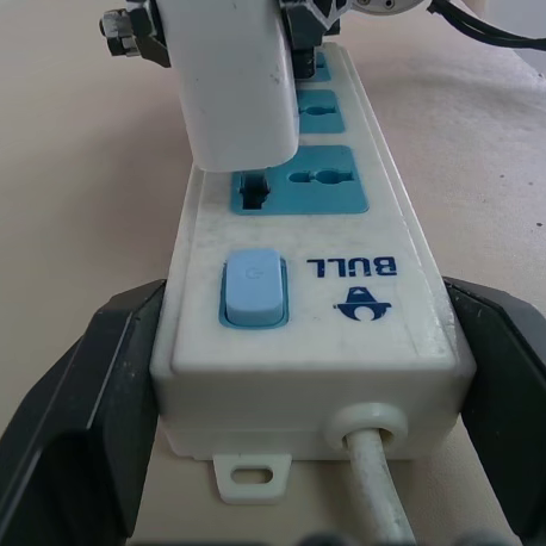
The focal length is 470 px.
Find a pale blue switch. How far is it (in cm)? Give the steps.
Position in the image: (253, 289)
Edges: (222, 288), (286, 288)
Size in the image = 286 − 222 = 64 px
True size ≈ 1.2 cm
Distance from the camera = focal length × true size ÷ size in the image = 470 × 1.2 ÷ 64 = 8.8 cm
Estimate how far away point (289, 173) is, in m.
0.122
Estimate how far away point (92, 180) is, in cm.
18.1
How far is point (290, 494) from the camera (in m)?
0.096
